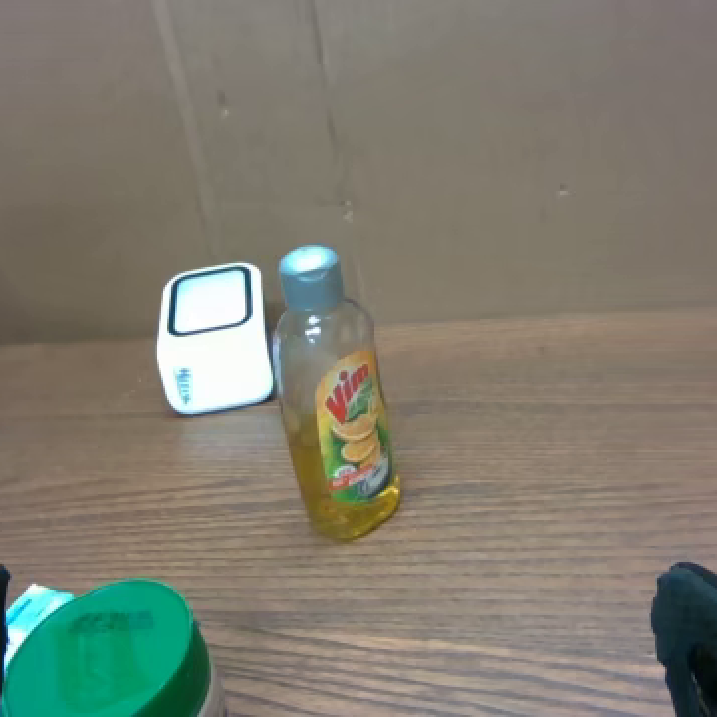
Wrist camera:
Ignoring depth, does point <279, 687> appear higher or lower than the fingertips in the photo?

lower

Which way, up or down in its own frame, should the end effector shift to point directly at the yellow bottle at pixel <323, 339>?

down

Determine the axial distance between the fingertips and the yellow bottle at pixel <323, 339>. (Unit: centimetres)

23.2 cm

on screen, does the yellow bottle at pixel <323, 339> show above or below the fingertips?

above

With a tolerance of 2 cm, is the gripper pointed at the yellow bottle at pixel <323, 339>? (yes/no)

no

